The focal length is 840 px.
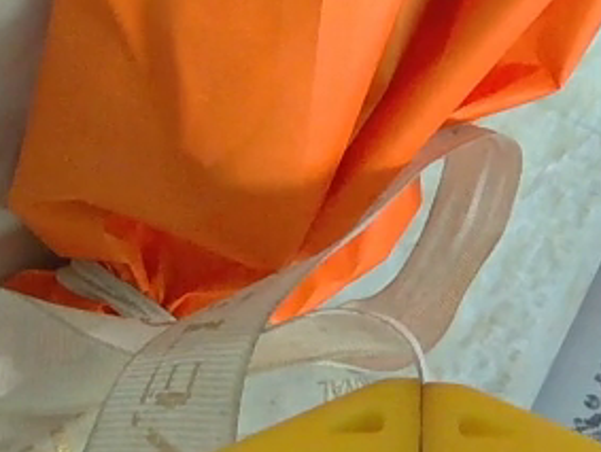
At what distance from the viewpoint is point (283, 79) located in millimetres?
129

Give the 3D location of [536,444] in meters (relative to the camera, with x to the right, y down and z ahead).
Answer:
(0.021, 0.020, 0.076)

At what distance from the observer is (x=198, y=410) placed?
11.8 centimetres

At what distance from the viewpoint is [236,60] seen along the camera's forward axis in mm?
130

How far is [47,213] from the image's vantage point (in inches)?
6.17

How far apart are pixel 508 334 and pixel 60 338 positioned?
0.440 metres

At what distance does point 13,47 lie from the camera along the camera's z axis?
149 mm

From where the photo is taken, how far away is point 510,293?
514 millimetres

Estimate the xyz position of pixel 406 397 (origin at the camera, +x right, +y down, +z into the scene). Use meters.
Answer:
(0.011, 0.017, 0.087)

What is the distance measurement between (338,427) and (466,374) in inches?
17.63

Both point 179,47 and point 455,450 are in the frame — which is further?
point 179,47

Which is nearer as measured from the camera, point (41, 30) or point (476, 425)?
point (476, 425)

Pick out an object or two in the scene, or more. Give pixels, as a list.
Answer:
- ribbon (368, 336)

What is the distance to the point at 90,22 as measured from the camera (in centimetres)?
13.8

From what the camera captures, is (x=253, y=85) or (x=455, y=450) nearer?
(x=455, y=450)

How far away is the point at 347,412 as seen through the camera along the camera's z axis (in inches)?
3.34

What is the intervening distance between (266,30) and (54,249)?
6.5 cm
